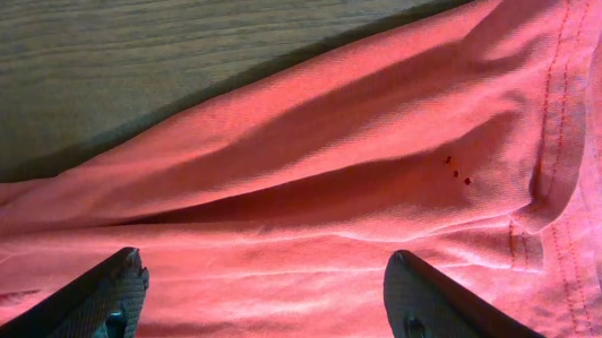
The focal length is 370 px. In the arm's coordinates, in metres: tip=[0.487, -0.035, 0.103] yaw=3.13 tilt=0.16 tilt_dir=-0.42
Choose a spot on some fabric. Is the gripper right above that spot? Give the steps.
Fabric: pixel (416, 145)
Spot straight below the gripper: (293, 131)
Gap right in the picture ≈ 0.062 m
Gap up in the picture ≈ -0.003 m
Picture right, in the arm's axes = (cos(yaw), sin(yaw)) = (cos(3.13), sin(3.13)) = (-1.000, 0.012)
Picture up, in the arm's axes = (-sin(yaw), cos(yaw)) = (-0.012, -1.000)
Move = gap right × picture right + gap up × picture up = 0.062 × (-1.000, 0.012) + (-0.003) × (-0.012, -1.000) = (-0.062, 0.004) m
Goal = tip + move = (0.487, -0.035) + (-0.062, 0.004) = (0.425, -0.031) m
Distance to move = √((-0.062)² + 0.004²) = 0.062 m
Lined up (within 0.02 m)? 0.062 ≥ 0.02, so no
